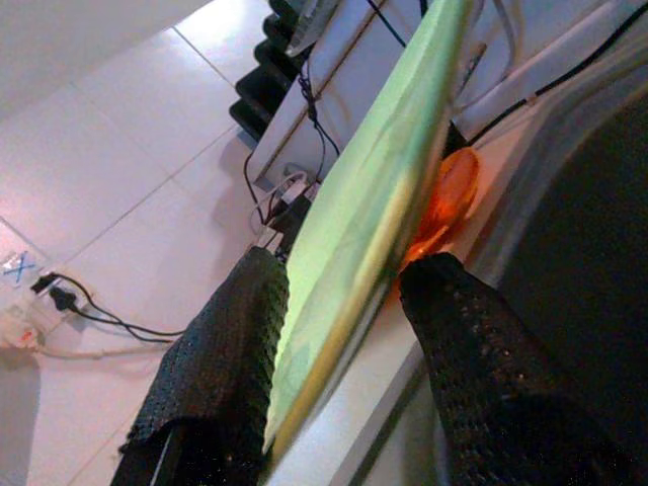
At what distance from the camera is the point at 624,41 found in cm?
34.8

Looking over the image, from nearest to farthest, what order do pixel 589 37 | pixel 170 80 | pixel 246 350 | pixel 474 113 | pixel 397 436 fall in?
pixel 246 350 < pixel 397 436 < pixel 589 37 < pixel 474 113 < pixel 170 80

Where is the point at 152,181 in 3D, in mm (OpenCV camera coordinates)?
(-359, -121, 853)

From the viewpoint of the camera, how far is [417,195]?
0.071 metres

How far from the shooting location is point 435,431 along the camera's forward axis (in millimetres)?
193

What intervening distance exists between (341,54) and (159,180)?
1.658 ft

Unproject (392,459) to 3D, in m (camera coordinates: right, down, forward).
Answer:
(0.034, 0.108, 0.198)

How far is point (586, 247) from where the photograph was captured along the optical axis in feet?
0.910

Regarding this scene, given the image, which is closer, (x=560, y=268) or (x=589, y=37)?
(x=560, y=268)

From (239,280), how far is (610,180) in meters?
0.308

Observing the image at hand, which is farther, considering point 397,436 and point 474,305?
point 397,436

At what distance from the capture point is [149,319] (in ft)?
2.583

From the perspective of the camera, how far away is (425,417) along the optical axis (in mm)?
204

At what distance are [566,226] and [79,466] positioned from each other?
0.821 metres

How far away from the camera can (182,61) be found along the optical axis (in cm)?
92.9

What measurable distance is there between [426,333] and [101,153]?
2.972 feet

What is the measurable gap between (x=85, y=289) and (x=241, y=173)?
0.391m

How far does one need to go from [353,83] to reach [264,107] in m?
0.275

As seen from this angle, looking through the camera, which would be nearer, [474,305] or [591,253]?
[474,305]

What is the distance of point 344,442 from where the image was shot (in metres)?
0.239

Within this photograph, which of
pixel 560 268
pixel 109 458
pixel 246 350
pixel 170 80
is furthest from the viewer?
pixel 170 80

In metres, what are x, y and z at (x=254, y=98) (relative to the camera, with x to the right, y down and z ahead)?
(-0.132, -0.272, 0.783)

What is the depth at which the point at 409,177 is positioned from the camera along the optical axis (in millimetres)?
69
